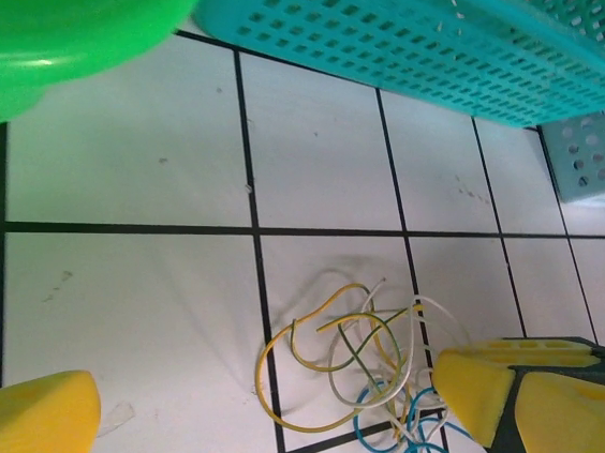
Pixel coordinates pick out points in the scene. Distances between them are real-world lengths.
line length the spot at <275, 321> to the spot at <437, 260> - 0.121 m
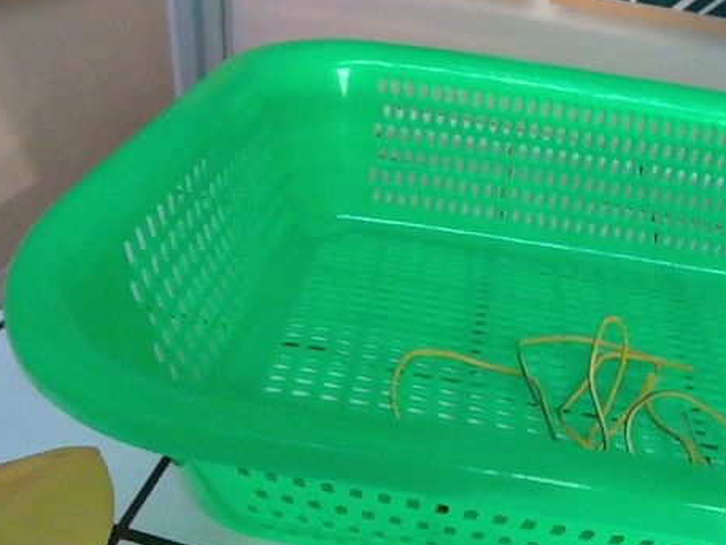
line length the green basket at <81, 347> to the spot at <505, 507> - 0.096 m
